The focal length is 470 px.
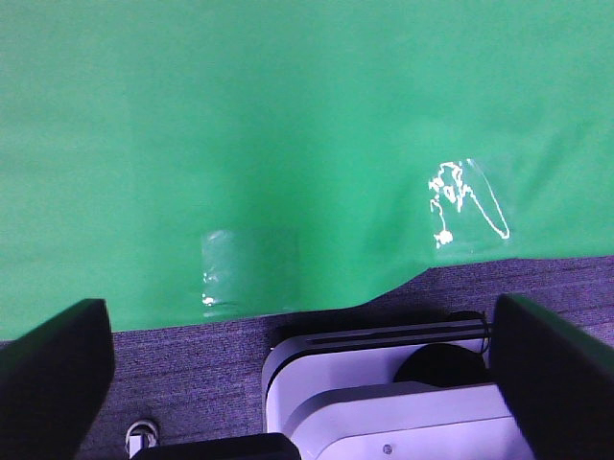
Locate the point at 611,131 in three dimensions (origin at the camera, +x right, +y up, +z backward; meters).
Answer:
(0.213, 0.054, -0.333)

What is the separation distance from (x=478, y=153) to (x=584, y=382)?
251mm

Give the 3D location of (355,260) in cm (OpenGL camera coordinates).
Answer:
(3.2, -3.3, -30.5)

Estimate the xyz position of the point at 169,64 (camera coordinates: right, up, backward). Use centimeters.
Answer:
(-8.4, 9.0, -29.6)

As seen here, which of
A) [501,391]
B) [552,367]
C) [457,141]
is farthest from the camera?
[457,141]

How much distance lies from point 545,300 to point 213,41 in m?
0.964

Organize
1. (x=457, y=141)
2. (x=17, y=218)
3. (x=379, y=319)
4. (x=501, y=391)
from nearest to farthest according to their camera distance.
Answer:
(x=501, y=391), (x=17, y=218), (x=457, y=141), (x=379, y=319)

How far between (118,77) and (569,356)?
0.921 ft

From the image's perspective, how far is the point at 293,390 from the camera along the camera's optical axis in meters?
0.649

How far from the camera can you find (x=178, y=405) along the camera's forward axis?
908 millimetres

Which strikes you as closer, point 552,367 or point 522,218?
point 552,367

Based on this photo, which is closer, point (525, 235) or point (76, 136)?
point (76, 136)

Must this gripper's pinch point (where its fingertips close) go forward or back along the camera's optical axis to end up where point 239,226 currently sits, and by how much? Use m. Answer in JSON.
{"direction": "forward", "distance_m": 0.175}

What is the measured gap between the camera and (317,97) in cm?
30.8

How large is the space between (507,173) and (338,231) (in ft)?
0.401

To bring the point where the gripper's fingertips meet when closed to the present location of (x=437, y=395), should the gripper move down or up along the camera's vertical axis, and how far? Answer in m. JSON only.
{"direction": "down", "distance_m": 0.164}

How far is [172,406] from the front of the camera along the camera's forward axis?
906 millimetres

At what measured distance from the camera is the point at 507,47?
32.8cm

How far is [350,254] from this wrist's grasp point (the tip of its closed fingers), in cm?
18.6

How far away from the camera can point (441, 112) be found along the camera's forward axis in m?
0.319

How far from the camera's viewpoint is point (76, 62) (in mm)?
288

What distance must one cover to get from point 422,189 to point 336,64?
3.92 inches

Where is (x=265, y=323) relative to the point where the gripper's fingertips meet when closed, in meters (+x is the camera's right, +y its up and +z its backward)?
(-0.078, -0.193, -0.808)

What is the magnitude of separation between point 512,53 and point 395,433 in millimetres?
364

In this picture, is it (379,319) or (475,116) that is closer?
(475,116)

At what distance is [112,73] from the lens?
29.1 centimetres

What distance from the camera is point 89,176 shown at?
11.26 inches
